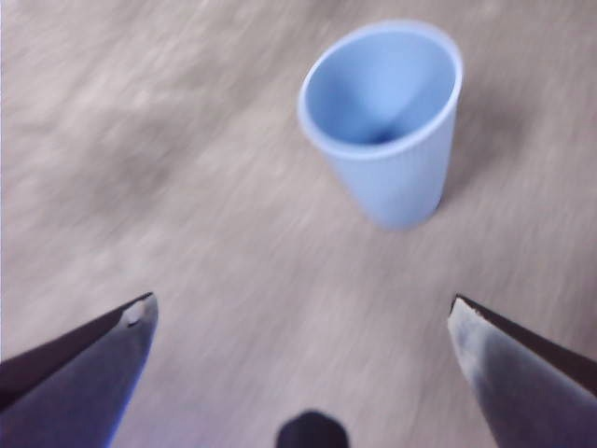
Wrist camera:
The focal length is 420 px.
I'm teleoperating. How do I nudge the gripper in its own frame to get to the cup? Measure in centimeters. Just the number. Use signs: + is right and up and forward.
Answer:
[4.6, 5.0, 16.3]
